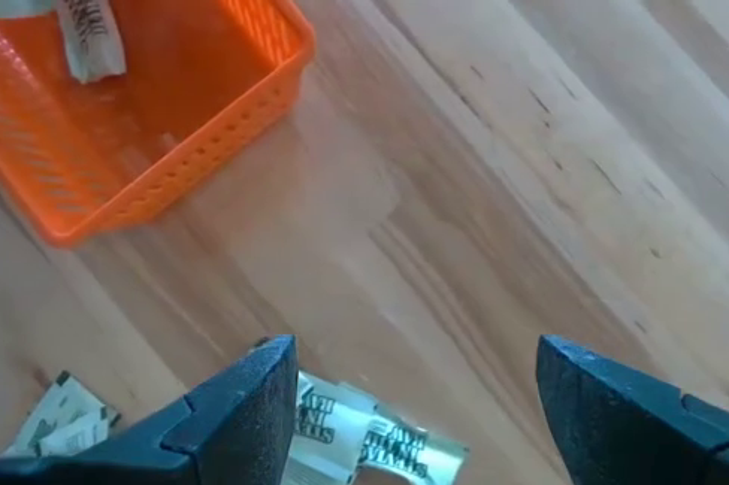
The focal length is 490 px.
If I wanted my jaws lined up with the orange bin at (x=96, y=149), how far would I slide sideways?
A) left by 13.8 centimeters B) right by 13.8 centimeters
A)
how far forward must the claw go to be level with the orange bin
A) 12.7 centimeters B) 8.1 centimeters
A)
